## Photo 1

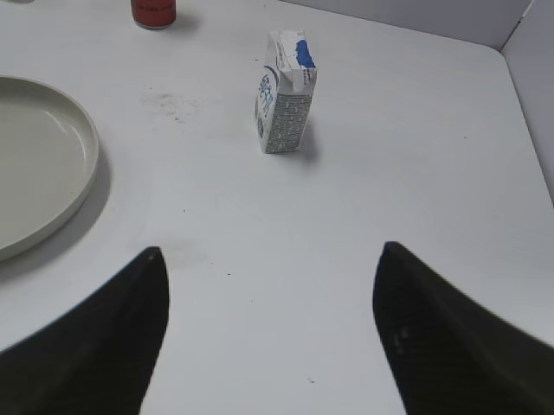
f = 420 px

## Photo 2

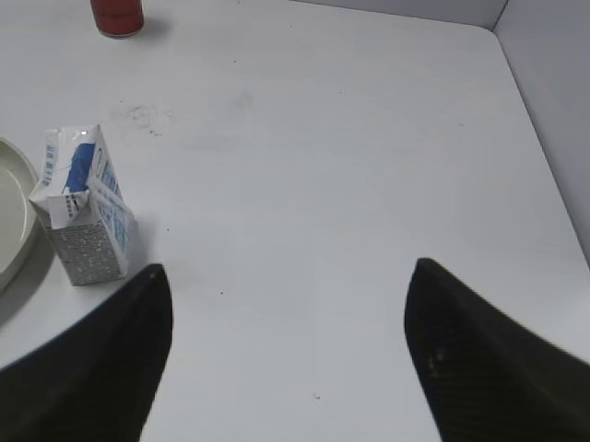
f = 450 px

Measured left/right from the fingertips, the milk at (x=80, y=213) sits 13 cm left.
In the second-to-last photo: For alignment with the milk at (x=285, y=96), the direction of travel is right.
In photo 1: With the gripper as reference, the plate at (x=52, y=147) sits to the left.
